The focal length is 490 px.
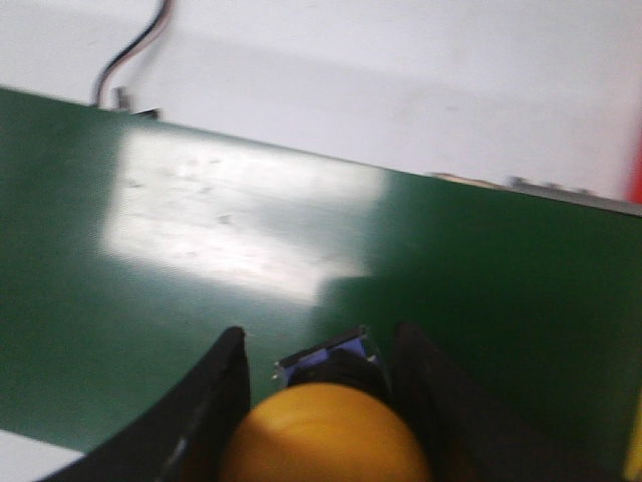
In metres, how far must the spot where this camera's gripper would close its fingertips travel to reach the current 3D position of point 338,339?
0.008

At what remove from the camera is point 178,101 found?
30.2 centimetres

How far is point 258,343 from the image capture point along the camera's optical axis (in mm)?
214

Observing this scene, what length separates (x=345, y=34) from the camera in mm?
299

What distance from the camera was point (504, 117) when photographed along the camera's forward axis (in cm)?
28.3

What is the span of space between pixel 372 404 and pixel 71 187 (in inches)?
7.64

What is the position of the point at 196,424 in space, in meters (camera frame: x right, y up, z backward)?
(-0.018, -0.029, -0.075)

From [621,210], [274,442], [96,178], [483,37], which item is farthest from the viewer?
[483,37]

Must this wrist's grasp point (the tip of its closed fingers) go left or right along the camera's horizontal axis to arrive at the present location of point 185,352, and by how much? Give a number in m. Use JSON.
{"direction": "left", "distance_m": 0.061}

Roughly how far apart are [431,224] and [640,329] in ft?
0.304

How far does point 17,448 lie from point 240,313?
18.2 centimetres

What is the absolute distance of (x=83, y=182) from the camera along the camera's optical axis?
229 millimetres

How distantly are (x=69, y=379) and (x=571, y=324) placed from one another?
8.47 inches

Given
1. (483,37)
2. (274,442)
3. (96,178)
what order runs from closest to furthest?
(274,442), (96,178), (483,37)

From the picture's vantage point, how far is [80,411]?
0.714ft

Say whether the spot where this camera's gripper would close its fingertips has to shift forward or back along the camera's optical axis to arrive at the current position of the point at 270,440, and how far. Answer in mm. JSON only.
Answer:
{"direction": "back", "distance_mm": 35}

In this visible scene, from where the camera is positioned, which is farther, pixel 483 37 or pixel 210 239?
pixel 483 37

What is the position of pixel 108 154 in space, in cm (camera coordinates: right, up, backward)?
(-9.6, 3.5, -22.9)

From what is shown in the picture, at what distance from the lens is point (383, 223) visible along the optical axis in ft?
0.703

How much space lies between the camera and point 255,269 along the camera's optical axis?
21.8 centimetres

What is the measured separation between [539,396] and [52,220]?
0.224 meters

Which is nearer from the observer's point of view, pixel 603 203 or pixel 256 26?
pixel 603 203

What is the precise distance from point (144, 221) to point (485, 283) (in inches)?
5.97

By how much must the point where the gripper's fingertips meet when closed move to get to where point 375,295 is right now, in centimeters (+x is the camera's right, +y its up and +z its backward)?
(2.2, 0.4, -9.6)

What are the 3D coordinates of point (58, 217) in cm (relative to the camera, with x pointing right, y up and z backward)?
(-11.9, 0.6, -22.8)

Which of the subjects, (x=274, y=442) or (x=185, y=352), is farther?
(x=185, y=352)

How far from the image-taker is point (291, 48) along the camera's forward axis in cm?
30.1
